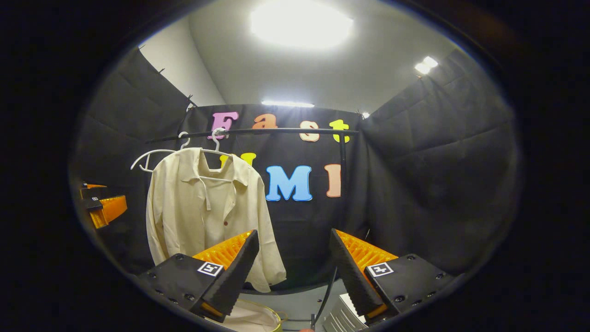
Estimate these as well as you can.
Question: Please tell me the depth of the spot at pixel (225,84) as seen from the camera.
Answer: 2129 mm.

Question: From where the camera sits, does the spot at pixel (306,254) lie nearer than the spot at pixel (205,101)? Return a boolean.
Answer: True

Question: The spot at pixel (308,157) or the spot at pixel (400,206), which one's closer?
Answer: The spot at pixel (400,206).

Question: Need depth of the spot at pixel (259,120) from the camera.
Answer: 1211 mm.

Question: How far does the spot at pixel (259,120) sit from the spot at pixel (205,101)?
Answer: 1737 mm.

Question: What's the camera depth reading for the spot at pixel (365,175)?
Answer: 1115 mm.

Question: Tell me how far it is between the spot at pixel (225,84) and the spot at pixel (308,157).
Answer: 2451 mm.

